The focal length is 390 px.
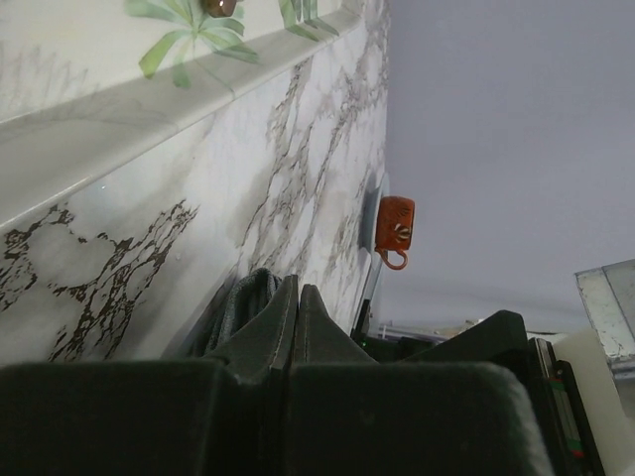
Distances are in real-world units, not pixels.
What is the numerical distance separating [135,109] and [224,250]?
0.291 ft

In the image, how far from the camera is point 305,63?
0.249 metres

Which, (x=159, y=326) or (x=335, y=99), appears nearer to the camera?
(x=159, y=326)

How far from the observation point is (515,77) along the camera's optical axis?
1.975 feet

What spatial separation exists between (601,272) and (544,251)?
721mm

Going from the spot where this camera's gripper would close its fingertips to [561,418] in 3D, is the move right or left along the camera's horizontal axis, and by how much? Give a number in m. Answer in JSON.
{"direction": "right", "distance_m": 0.101}

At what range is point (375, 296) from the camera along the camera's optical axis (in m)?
0.792

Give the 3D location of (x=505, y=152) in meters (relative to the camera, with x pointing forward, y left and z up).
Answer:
(0.671, -0.322, 0.158)

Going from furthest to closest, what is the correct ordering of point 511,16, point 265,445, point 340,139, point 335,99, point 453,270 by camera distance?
point 453,270 → point 511,16 → point 340,139 → point 335,99 → point 265,445

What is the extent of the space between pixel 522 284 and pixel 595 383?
74.5 cm

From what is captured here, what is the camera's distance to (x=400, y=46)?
61.2 centimetres

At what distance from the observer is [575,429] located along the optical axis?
0.152m

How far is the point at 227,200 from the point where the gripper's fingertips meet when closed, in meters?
0.058

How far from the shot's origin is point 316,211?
0.318 meters

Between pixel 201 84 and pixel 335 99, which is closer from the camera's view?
pixel 201 84

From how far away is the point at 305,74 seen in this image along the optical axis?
25.2cm

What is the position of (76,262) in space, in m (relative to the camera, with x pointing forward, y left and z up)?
(0.102, 0.064, -0.005)

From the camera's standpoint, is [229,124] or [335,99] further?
[335,99]

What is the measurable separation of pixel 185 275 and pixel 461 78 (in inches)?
24.11

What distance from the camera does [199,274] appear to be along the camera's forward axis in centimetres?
16.1

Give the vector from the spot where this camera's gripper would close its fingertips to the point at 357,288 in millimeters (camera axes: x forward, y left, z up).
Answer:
(438, -63, -50)

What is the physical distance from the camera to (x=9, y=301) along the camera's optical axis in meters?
0.086

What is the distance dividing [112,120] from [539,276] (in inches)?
34.72

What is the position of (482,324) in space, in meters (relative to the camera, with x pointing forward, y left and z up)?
(0.190, -0.080, -0.040)

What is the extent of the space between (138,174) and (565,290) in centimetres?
91.1

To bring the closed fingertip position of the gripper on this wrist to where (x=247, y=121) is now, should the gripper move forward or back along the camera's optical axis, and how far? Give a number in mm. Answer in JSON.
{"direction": "forward", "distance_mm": 34}

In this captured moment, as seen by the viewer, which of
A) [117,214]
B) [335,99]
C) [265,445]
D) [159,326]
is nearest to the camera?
[265,445]
